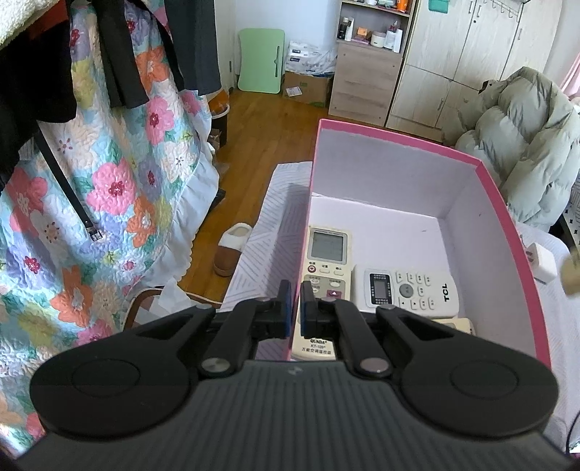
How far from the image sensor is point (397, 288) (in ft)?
0.832

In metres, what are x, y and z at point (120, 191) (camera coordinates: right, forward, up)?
(-0.448, 0.596, 0.082)

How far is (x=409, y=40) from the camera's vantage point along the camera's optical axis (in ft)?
4.518

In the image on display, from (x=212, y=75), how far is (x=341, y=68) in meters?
1.355

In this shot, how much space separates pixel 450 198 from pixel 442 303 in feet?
0.470

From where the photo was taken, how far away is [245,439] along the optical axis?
0.122 feet

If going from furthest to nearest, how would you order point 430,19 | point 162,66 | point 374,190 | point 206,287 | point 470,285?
point 430,19 > point 206,287 > point 162,66 > point 374,190 > point 470,285

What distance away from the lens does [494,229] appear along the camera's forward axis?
0.736 feet

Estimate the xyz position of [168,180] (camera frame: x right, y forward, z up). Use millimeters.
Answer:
(-458, 910, 155)

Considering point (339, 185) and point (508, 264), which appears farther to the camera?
point (339, 185)

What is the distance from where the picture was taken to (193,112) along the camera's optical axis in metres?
0.963

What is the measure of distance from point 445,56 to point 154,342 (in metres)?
2.054

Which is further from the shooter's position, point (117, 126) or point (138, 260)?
point (138, 260)

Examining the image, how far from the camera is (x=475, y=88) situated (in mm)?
1447

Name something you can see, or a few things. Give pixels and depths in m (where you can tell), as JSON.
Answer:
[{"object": "white charger", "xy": [544, 262]}, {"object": "padded jacket", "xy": [525, 137]}, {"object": "cream QUNDA remote", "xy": [326, 253], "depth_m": 0.271}, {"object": "floral quilt", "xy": [108, 202], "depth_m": 0.580}, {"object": "white TCL remote", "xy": [409, 290], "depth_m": 0.250}, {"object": "slipper", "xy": [230, 248], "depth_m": 1.120}]

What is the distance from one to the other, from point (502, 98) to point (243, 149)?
1449 mm

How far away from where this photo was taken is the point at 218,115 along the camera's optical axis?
1.393m

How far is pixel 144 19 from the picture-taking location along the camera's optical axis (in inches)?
21.67
